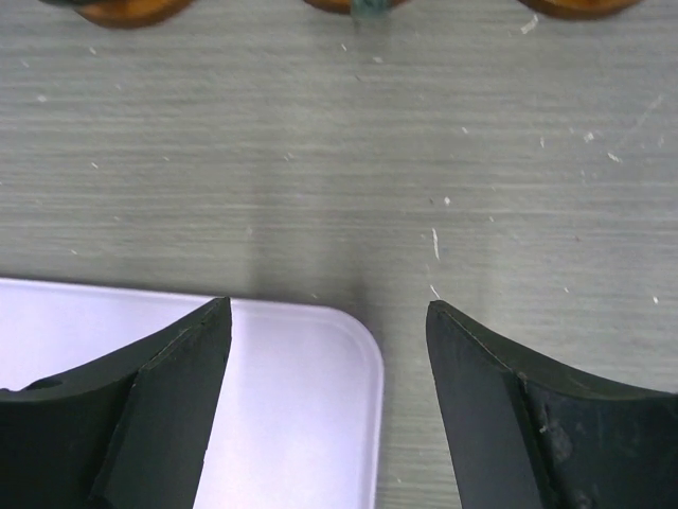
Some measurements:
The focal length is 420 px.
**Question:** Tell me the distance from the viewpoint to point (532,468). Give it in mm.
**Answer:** Roughly 71 millimetres.

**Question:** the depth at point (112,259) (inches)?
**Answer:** Roughly 9.6 inches from the viewpoint.

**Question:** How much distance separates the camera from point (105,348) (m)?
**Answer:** Its depth is about 0.237 metres.

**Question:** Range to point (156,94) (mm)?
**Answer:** Looks like 246 millimetres.

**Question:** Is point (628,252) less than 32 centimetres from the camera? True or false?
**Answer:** True

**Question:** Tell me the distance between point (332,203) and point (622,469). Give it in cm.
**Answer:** Straight line: 19.6 centimetres.

